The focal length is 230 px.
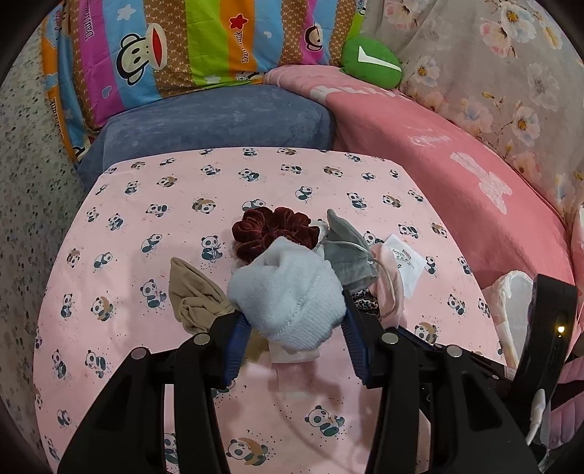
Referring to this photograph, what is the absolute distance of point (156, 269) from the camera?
221mm

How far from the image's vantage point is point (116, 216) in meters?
0.260

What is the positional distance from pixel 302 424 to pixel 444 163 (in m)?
0.568

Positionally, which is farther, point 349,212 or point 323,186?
point 323,186

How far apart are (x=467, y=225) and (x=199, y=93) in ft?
3.100

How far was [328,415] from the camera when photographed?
15.5 centimetres

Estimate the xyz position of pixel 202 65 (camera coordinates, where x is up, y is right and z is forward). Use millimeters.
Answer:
(624, -341, 573)

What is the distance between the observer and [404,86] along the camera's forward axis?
922 millimetres

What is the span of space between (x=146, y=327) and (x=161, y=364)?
16.2 cm

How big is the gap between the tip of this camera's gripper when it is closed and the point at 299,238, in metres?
0.087

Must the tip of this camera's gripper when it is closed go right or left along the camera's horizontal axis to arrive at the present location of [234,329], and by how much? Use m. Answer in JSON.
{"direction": "left", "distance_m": 0.025}

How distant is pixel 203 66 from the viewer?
0.580 metres

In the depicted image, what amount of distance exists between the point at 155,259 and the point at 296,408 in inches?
8.74

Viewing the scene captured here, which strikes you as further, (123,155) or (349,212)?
(123,155)

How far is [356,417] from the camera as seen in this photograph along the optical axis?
155 millimetres

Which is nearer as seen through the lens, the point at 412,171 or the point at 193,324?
the point at 193,324

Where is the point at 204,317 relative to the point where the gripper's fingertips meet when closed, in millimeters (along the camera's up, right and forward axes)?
(-27, -73, 29)

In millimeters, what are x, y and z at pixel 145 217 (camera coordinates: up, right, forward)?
(30, -216, 266)

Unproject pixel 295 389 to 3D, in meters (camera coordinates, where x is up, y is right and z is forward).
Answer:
(-0.135, -0.002, 0.170)

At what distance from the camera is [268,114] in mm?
572

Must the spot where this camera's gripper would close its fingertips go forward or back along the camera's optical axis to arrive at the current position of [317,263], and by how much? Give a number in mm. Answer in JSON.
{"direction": "back", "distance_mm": 20}

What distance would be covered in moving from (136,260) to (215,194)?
14.7 cm

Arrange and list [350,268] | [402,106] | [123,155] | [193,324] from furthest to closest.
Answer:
[402,106], [123,155], [350,268], [193,324]

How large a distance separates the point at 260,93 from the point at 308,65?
37.5cm

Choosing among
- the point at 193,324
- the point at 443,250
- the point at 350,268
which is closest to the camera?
the point at 193,324

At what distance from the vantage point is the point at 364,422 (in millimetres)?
151

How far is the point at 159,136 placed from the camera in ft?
1.339
